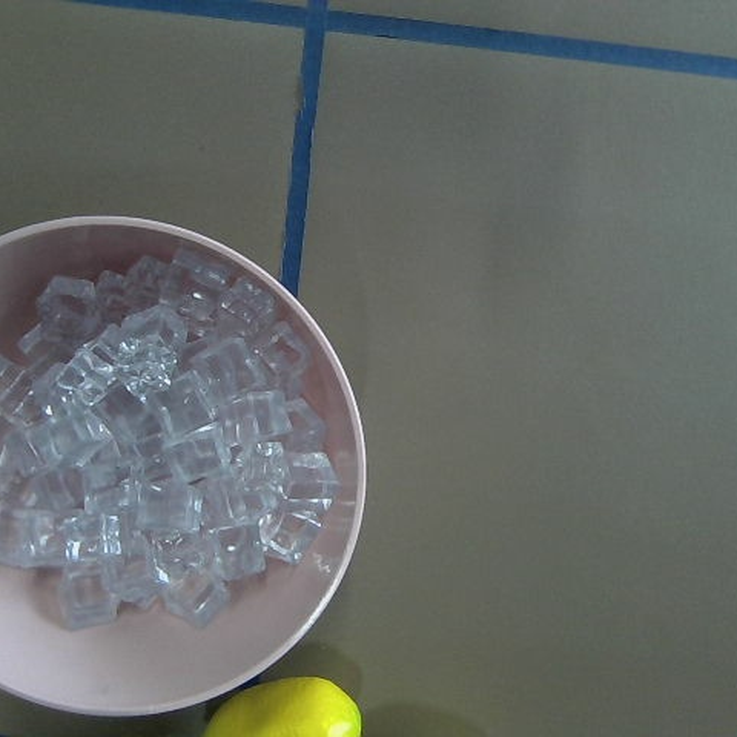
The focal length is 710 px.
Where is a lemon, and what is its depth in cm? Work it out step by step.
Position in the image: (289, 707)
Edges: (220, 707), (356, 707)
Size in pixels = 356 − 220 = 136 px
True size ≈ 7.1 cm
Depth = focal length × true size ÷ size in pixels = 710 × 7.1 ÷ 136 = 37.1 cm
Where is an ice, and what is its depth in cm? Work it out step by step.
Position in the image: (88, 605)
Edges: (59, 599), (106, 591)
Size in pixels = √((106 − 59)² + (599 − 591)²) = 48 px
True size ≈ 2.4 cm
Depth = focal length × true size ÷ size in pixels = 710 × 2.4 ÷ 48 = 35.5 cm
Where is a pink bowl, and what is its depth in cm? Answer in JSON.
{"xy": [146, 664], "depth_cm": 31.8}
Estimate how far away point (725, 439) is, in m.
0.381
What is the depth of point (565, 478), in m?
0.381
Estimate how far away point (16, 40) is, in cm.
35.5
